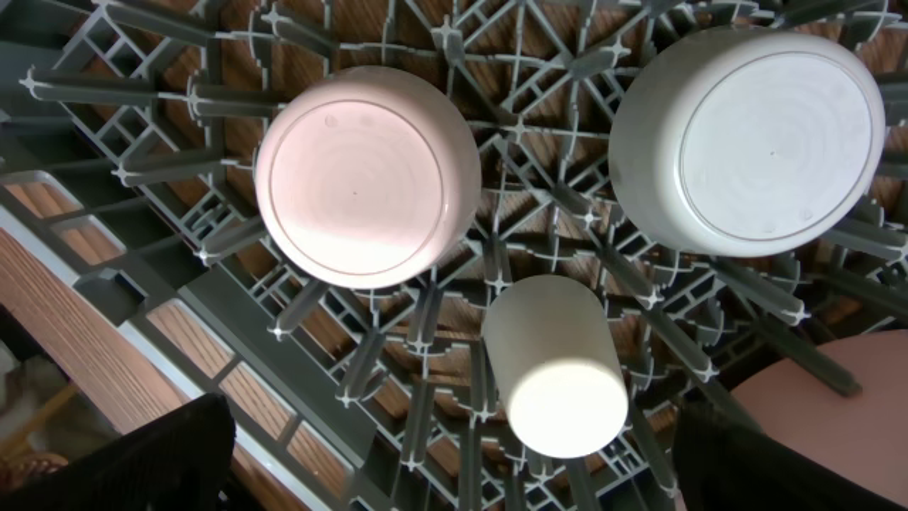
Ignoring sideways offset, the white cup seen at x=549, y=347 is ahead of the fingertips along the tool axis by 10.5 cm.
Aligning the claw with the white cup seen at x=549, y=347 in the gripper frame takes 4.5 cm to the right and 6.1 cm down.
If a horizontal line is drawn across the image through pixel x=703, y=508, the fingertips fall above it.
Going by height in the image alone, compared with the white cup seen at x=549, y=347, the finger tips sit lower.
